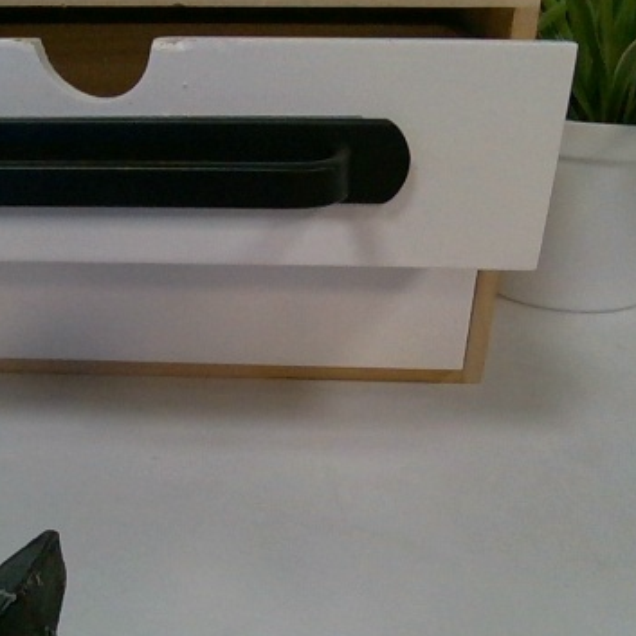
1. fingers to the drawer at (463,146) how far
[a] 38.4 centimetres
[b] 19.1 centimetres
b
